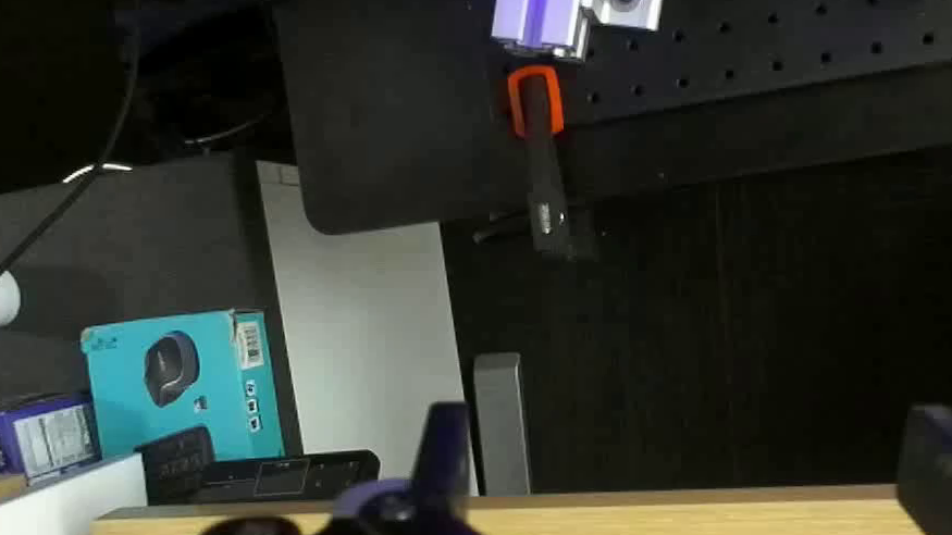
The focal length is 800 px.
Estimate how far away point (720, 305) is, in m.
1.258
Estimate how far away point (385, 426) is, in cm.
100.2
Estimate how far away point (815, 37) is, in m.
0.430
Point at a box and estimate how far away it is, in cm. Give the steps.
Pixel: (181, 376)
Endpoints: (94, 401), (273, 380)
Apparent size = sqrt((273 - 94)^2 + (401 - 380)^2) = 180 px
Actual size ≈ 17.0 cm
Depth = focal length * actual size / apparent size = 800 * 17.0 / 180 = 75.6 cm
